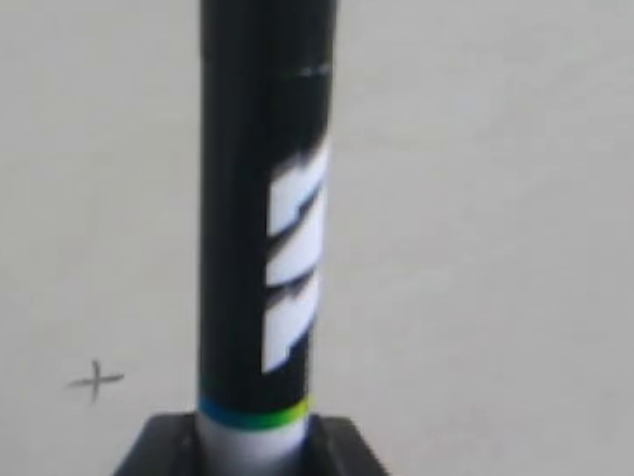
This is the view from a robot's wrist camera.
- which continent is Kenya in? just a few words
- Africa
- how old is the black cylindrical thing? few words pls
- Can't tell from the photo.
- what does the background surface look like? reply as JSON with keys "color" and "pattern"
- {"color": "light grey", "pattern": "mostly plain"}
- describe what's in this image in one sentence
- A blurry close-up of a black and white cylindrical object, probably a marker, between dark gripper fingers, with a small hand-drawn cross on the pale grey surface behind it.
- Which is the closer of the two, the spot at <242, 466> or the spot at <553, 157>?
- The spot at <242, 466> is closer to the camera.
